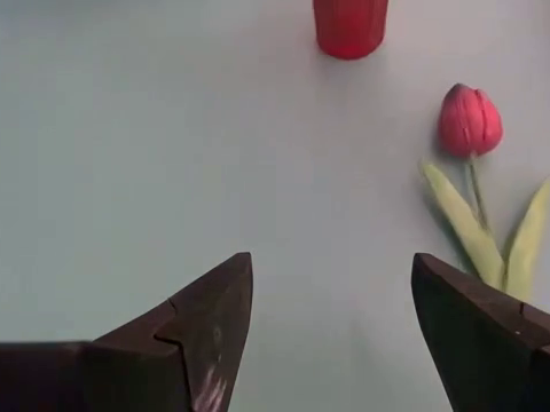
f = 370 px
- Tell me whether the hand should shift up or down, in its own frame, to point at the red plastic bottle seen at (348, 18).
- It's up in the gripper's frame.
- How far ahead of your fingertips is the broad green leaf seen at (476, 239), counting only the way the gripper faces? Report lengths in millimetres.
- 99 mm or so.
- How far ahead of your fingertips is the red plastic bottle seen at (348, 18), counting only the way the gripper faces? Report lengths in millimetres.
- 184 mm or so.
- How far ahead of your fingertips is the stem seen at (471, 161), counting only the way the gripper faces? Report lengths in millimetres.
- 136 mm or so.
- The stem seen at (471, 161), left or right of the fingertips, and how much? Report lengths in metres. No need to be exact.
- Something like 0.10 m right.
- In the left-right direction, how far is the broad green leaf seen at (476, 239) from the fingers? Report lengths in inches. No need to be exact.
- Close to 4 in right.
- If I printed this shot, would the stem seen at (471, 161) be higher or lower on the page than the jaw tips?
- The stem seen at (471, 161) is higher in the shot.
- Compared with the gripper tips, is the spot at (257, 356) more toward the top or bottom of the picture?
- The spot at (257, 356) is nearer the bottom of the picture than the gripper tips.
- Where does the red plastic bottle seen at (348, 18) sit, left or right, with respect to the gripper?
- Right for the red plastic bottle seen at (348, 18).
